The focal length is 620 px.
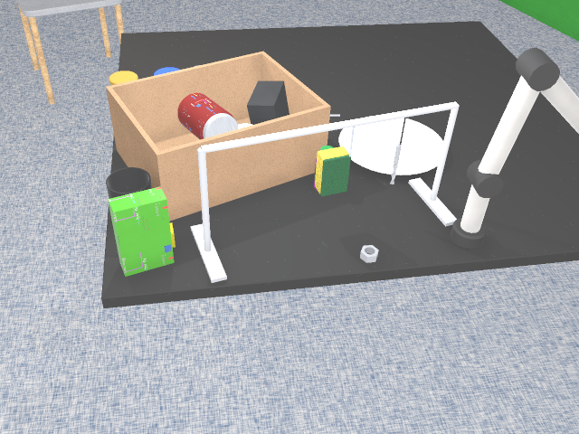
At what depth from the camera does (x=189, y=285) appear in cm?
115.5

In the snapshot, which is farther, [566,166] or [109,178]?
[566,166]

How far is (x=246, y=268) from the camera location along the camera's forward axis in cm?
119.3

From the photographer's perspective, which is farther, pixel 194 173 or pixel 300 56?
pixel 300 56

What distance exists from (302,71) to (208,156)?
684 millimetres

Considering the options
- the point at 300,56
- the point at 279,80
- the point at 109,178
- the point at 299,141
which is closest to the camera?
the point at 109,178

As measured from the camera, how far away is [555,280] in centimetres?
220.0

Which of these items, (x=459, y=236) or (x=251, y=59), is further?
(x=251, y=59)

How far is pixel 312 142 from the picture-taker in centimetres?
137.8

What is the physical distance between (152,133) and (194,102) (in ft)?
0.67

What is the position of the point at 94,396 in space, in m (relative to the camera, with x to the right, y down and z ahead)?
(-0.559, 0.515, 1.770)

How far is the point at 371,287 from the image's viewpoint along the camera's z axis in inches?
84.15

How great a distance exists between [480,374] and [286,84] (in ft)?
3.52

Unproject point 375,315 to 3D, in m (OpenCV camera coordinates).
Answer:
(0.286, 0.325, 2.045)

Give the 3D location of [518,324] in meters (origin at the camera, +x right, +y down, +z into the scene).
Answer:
(0.757, 0.354, 2.039)

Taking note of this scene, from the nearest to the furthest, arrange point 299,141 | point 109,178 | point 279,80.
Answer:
point 109,178, point 299,141, point 279,80

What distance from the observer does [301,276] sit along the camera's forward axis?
1184mm

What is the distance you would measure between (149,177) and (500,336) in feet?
4.29

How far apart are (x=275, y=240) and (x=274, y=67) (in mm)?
470

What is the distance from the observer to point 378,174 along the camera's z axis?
1448mm

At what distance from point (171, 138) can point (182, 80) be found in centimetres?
15.3

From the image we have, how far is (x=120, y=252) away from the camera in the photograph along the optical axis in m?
1.12

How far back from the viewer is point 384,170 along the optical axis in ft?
4.71
